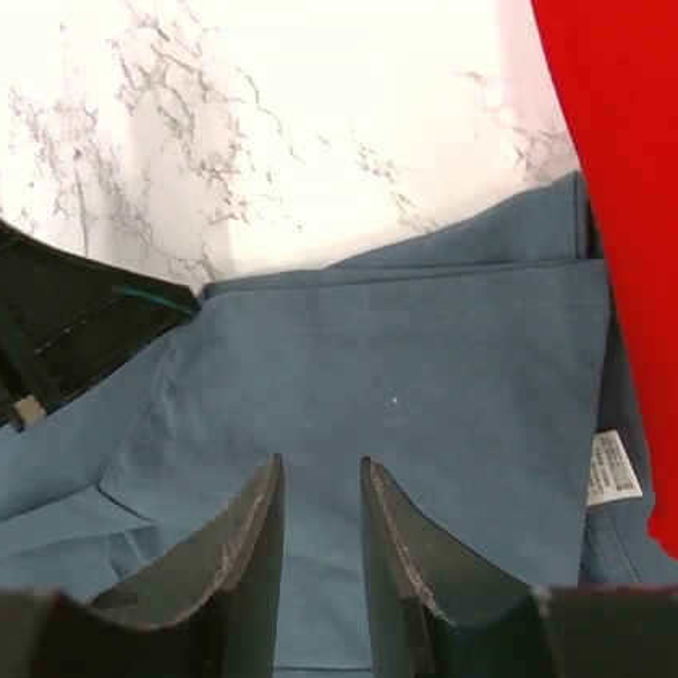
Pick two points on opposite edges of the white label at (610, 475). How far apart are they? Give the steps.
Physical size ≈ 2.6 cm
Endpoints: (602, 434), (615, 500)
Apparent size = sqrt((615 - 602)^2 + (500 - 434)^2) = 67 px
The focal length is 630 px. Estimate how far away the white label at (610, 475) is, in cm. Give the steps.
Distance = focal length * physical size / apparent size = 630 * 2.6 / 67 = 24.4 cm
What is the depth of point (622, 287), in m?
0.151
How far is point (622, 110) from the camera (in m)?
0.154
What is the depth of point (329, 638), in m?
0.281
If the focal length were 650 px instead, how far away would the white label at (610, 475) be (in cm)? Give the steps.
Distance = focal length * physical size / apparent size = 650 * 2.6 / 67 = 25.2 cm
